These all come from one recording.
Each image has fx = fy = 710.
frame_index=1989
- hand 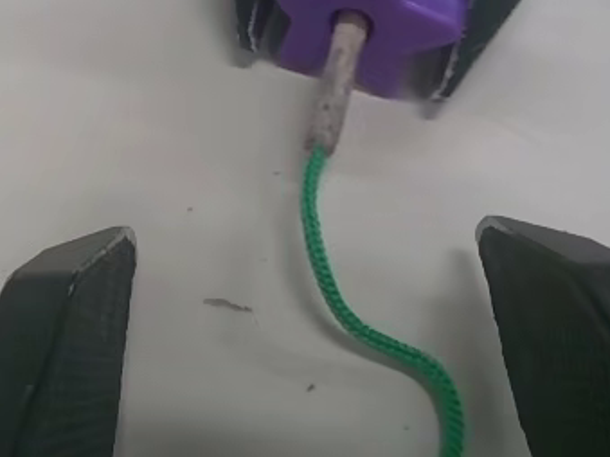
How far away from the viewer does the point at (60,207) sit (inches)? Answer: Maybe 4.2 in.
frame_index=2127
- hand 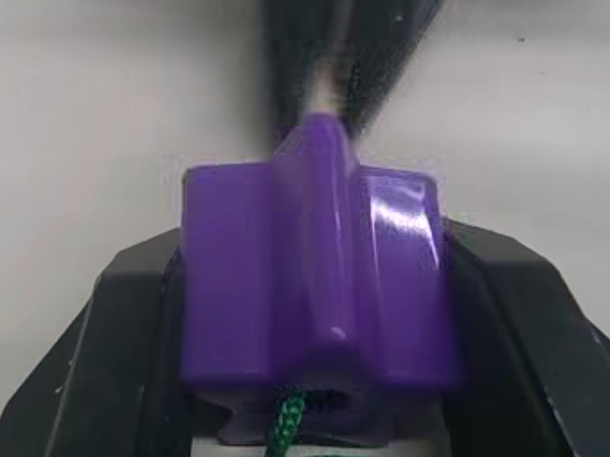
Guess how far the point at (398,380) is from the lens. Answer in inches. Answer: It's roughly 3.0 in from the lens.
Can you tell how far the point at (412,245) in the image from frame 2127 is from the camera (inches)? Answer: Roughly 3.3 in from the viewpoint.
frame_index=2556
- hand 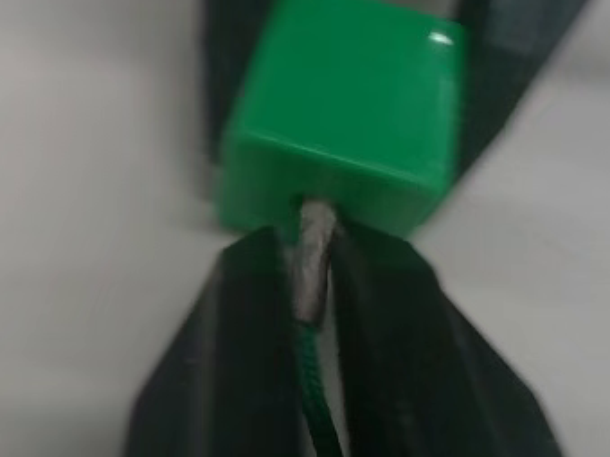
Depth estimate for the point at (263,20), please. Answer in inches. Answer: Approximately 4.1 in.
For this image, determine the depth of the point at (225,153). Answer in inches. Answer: 3.9 in.
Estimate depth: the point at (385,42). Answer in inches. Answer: Roughly 4.2 in from the viewpoint.
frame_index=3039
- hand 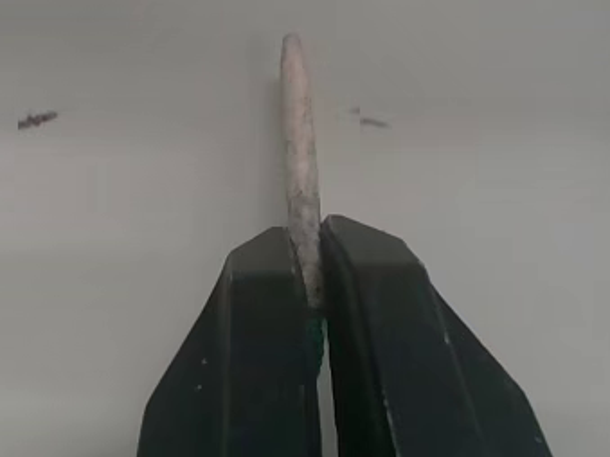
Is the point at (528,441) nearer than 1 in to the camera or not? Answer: Nope.
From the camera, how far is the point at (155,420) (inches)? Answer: Around 2.6 in.
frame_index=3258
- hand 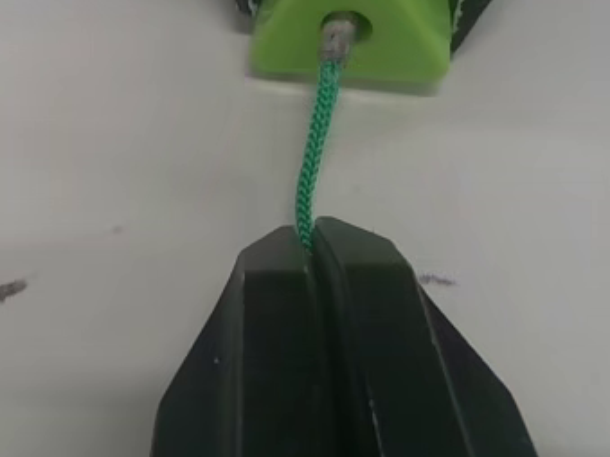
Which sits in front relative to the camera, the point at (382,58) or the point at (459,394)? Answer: The point at (459,394) is closer.
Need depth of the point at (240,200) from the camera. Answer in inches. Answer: Depth: 4.3 in.
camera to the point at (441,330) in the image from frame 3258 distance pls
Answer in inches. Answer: About 2.8 in.
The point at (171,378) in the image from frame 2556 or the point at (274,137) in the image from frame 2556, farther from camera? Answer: The point at (274,137) in the image from frame 2556 is further.
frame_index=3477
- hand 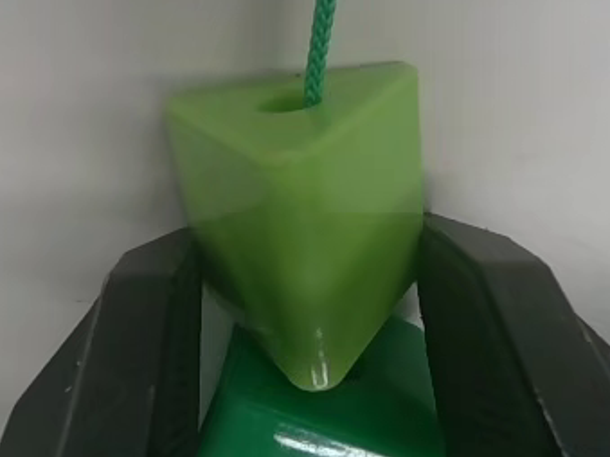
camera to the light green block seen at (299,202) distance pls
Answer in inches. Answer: It's about 2.9 in away.
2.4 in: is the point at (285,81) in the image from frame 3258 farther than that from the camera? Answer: Yep.
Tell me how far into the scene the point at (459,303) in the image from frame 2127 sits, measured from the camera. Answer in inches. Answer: Close to 3.1 in.
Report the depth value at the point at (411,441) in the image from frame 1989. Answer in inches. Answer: It's roughly 3.8 in from the lens.
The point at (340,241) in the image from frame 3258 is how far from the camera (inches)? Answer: 3.3 in.
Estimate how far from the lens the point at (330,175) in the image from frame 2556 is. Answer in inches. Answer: Its depth is about 3.8 in.
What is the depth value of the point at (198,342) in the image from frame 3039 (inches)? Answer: It's about 2.8 in away.
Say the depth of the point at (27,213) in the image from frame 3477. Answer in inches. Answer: It's 3.9 in away.
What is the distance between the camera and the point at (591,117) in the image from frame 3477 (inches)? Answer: The point at (591,117) in the image from frame 3477 sits about 3.8 in away.
